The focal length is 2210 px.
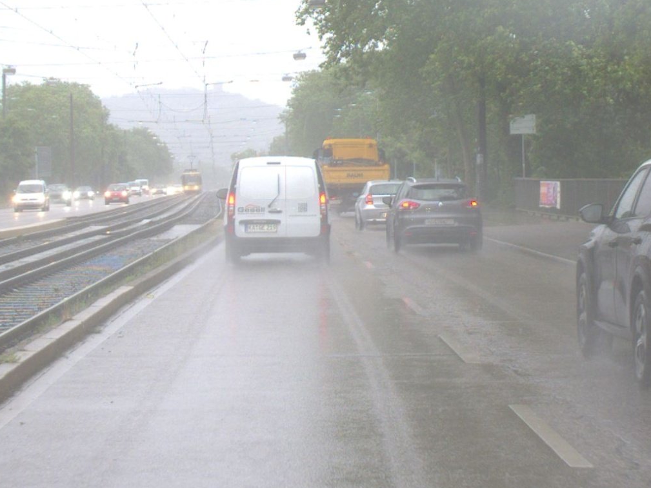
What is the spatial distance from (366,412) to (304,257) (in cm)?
2184

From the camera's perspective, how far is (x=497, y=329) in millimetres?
21033

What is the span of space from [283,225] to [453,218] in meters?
7.35

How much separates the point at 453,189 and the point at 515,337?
892 inches

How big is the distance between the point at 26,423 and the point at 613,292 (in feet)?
17.6

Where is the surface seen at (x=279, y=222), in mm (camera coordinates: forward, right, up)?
(35448, -750, 349)

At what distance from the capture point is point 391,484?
10.9 m

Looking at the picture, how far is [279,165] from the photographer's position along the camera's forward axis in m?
35.5

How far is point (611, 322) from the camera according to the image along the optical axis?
45.5 feet

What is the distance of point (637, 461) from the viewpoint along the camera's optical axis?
11.8m

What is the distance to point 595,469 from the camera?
11355 millimetres

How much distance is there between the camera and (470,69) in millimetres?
79895

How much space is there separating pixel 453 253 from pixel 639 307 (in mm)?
28195

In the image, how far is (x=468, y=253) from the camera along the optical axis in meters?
42.1

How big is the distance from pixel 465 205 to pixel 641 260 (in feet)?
93.0

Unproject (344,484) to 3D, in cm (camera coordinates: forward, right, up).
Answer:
(1088, 9, -117)

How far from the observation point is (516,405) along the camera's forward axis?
567 inches

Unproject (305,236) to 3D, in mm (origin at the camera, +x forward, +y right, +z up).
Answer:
(35507, -317, 118)
